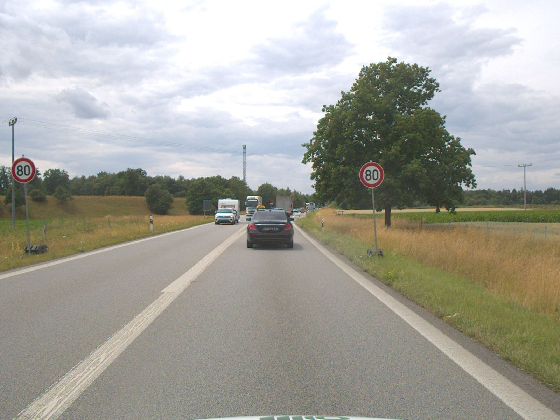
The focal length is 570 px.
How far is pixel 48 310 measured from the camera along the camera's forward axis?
8363mm

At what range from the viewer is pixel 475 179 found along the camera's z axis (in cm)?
3867

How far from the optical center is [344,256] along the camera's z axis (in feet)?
62.3

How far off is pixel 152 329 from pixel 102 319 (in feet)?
3.11

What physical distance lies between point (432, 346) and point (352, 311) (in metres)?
2.12

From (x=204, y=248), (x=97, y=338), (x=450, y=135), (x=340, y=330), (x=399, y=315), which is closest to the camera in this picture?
(x=97, y=338)

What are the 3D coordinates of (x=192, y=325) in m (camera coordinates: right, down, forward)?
(-1.15, 1.44, 7.39)

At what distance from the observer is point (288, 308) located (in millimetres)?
8675

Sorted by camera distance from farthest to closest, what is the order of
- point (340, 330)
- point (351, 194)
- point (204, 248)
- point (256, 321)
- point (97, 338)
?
point (351, 194) → point (204, 248) → point (256, 321) → point (340, 330) → point (97, 338)

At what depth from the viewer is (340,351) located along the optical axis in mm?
6146

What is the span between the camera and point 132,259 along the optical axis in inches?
658

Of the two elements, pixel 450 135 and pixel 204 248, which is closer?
pixel 204 248

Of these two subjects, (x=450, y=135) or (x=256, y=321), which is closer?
(x=256, y=321)

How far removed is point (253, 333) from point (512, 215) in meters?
54.4

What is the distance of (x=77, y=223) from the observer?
148 ft

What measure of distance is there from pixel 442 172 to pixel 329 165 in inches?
295

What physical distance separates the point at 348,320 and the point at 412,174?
2946 centimetres

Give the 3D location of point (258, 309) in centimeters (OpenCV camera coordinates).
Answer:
(-33, 144, 859)

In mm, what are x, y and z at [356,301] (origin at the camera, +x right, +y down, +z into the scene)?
(1261, 1452, 9381)

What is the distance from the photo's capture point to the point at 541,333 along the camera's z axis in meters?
7.00

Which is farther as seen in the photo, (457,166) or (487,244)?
(457,166)

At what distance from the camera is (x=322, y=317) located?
26.2ft

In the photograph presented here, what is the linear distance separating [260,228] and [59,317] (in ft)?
41.7
